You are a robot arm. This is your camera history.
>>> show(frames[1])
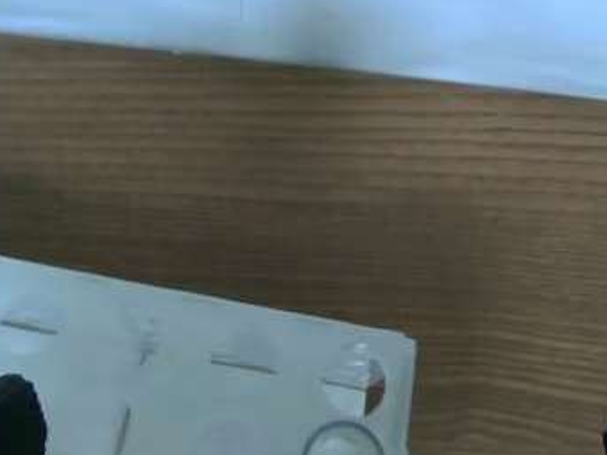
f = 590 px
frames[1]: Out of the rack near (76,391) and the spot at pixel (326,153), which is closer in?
the rack near (76,391)
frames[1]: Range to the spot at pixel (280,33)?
0.291 metres
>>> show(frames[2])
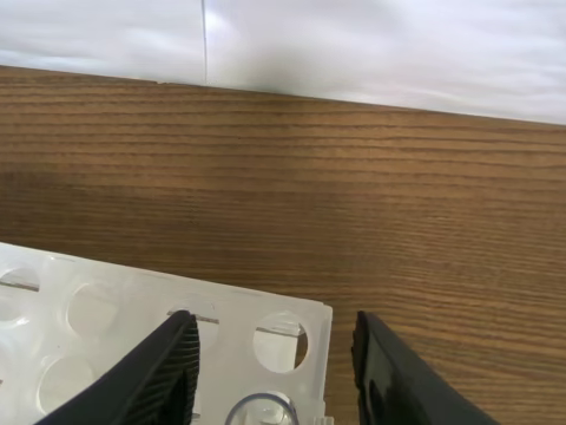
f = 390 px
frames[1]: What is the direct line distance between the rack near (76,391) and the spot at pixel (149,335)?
0.023 metres
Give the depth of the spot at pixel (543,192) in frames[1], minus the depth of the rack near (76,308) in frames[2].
0.170 metres
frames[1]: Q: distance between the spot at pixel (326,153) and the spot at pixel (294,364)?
0.153 metres
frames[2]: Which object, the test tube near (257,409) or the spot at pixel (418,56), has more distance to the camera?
the spot at pixel (418,56)
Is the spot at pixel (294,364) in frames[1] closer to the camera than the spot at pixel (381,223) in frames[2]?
yep
